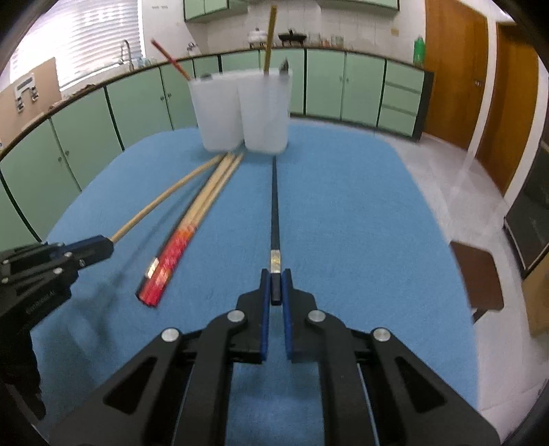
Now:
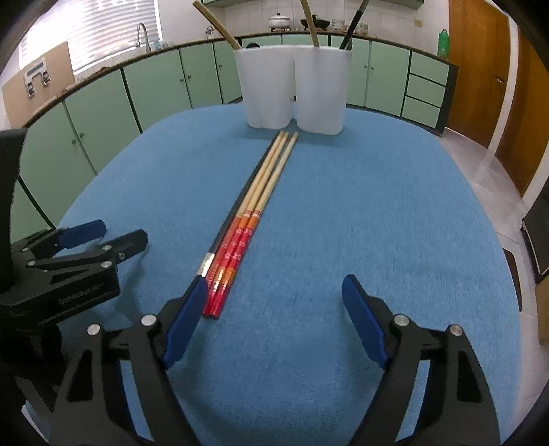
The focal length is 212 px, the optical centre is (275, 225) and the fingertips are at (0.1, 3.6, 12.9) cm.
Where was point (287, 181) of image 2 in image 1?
[227, 198]
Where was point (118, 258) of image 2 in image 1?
[78, 265]
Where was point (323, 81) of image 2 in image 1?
[263, 106]
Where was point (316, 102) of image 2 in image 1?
[260, 126]
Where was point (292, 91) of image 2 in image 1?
[239, 117]
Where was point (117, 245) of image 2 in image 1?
[78, 252]
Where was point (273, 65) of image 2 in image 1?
[221, 94]
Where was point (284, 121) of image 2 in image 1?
[234, 143]
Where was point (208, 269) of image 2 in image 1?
[153, 270]
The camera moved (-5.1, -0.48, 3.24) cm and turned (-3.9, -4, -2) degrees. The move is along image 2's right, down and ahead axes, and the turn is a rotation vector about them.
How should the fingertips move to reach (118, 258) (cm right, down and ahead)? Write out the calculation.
In image 1: (78, 265)
Lens distortion: too large to triangulate
Estimated depth ≈ 11.4 cm
Right of the camera ≈ -10.7 cm
Down from the camera ≈ 2.3 cm
Offset = (right, down, depth) - fingertips = (-10.7, 2.3, 11.4) - (0.1, 3.6, 12.9) = (-10.8, -1.3, -1.5) cm
Between the fingers? no
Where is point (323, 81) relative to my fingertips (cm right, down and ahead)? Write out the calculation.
In image 1: (263, 106)
Lens distortion: too large to triangulate
Estimated depth ≈ 20.8 cm
Right of the camera ≈ 5.8 cm
Down from the camera ≈ -17.4 cm
Offset = (right, down, depth) - fingertips = (5.8, -17.4, 20.8) - (0.1, 3.6, 12.9) = (5.7, -21.0, 7.9) cm
Between the fingers? no
